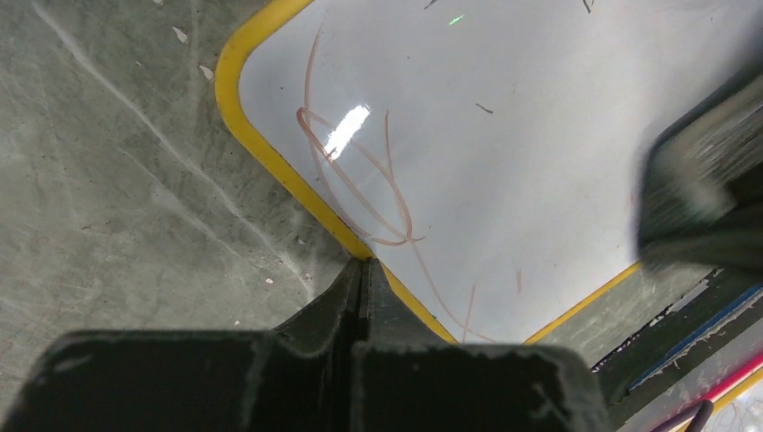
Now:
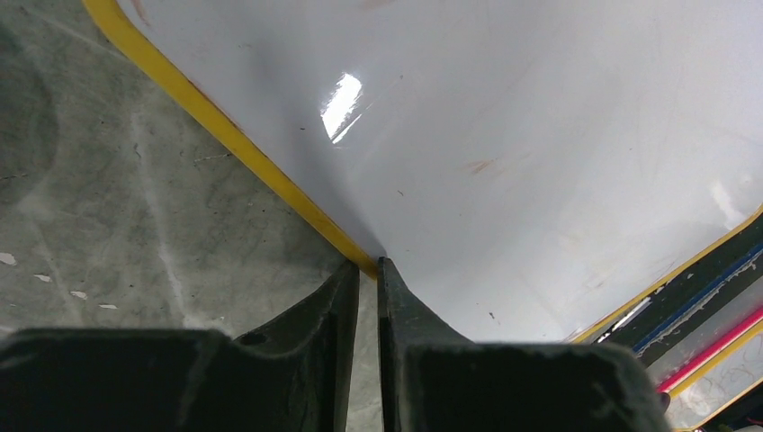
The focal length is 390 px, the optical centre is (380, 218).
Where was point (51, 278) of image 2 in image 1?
[187, 39]
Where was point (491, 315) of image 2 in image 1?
[573, 248]
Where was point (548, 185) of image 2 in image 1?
[663, 91]
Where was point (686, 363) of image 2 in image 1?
[718, 382]
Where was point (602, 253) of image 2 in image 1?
hidden
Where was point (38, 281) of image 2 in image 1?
[174, 37]
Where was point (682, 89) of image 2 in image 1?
out of view
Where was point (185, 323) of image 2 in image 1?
[294, 155]
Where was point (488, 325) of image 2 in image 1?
[567, 261]
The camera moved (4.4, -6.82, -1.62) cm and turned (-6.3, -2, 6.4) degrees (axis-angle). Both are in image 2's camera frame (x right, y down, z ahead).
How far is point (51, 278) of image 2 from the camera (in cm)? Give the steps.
In image 1: (187, 39)
Lens distortion: small
Without the rotation = (187, 39) rotated by (6.3, 2, -6.4) degrees = (172, 11)
Parallax in y = 11 - 278 = -267 px
Pixels from centre = 11 - 218 = -207 px
Depth = (focal length * move down - pixels from centre * move ahead) / parallax = (390 * (-6.82) - (-207) * (-1.62)) / (-267) = (-2659.8 - 335.34) / (-267) = -2995.14 / (-267) = 11.2 cm
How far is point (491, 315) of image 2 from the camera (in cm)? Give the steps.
In image 1: (573, 248)
Lens distortion: small
Without the rotation = (573, 248) rotated by (6.3, 2, -6.4) degrees = (590, 182)
Parallax in y = 182 - 315 = -133 px
Pixels from centre = 182 - 218 = -36 px
Depth = (focal length * move down - pixels from centre * move ahead) / parallax = (390 * (-6.82) - (-36) * (-1.62)) / (-133) = (-2659.8 - 58.32) / (-133) = -2718.12 / (-133) = 20.4 cm
